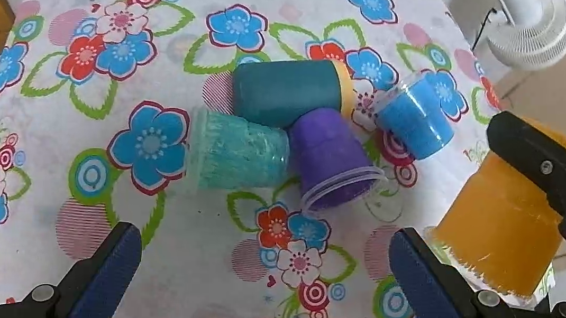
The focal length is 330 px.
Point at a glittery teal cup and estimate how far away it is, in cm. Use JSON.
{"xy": [239, 156], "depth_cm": 24.8}
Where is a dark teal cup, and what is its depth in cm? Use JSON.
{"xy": [286, 92], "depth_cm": 29.0}
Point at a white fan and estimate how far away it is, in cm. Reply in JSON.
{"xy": [530, 26], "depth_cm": 57.3}
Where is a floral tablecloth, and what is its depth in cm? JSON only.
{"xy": [175, 301], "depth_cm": 24.3}
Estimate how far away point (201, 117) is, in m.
0.25
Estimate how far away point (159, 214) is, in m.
0.27
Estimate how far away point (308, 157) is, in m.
0.27
